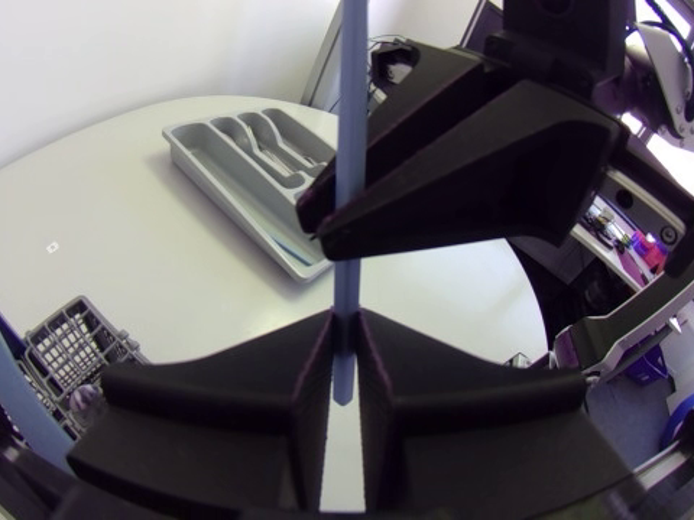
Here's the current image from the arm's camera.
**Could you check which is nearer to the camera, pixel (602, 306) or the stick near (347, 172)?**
The stick near (347, 172).

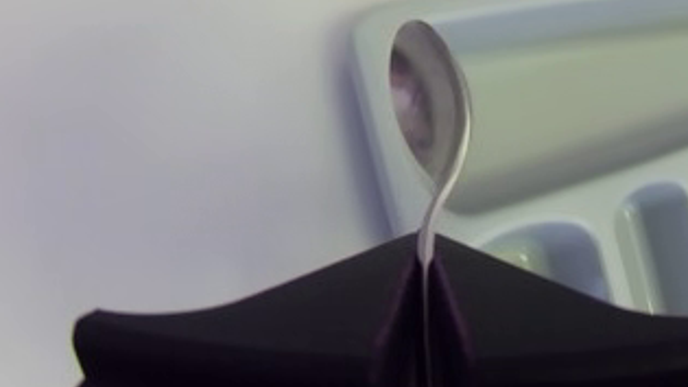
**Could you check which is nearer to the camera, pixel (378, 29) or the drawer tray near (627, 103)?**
Pixel (378, 29).

